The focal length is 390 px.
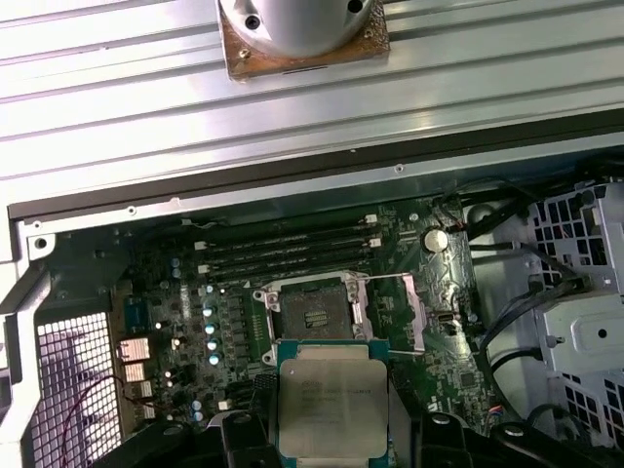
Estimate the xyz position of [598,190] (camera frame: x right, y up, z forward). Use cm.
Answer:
(19.9, 3.3, 26.4)

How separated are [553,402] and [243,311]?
0.29 meters

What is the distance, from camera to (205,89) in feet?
1.23

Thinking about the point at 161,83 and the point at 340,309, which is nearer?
the point at 340,309

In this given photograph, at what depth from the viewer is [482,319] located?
1.093 feet

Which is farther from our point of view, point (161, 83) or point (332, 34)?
point (161, 83)

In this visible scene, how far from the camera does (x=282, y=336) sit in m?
0.33

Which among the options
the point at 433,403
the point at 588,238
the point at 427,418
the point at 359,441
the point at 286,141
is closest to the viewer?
the point at 427,418

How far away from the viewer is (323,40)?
13.63 inches

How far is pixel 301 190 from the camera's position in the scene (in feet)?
0.64

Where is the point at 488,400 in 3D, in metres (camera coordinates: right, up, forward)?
(0.154, -0.140, 0.330)

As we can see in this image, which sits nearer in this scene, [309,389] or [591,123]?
[309,389]

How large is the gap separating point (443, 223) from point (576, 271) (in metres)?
0.11

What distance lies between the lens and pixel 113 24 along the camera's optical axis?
0.38 meters

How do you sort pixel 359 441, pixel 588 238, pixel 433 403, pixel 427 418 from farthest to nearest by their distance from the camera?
pixel 433 403
pixel 588 238
pixel 359 441
pixel 427 418

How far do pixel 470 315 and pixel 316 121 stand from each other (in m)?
0.23

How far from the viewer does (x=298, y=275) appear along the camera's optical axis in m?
0.34

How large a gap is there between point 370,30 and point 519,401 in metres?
0.37

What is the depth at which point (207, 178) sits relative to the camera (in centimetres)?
19.6

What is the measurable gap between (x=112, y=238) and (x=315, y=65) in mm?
240

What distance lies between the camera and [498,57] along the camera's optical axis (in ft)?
1.22

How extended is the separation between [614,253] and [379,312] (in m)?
0.17

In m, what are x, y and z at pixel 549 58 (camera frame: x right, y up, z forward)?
(0.231, 0.174, 0.369)
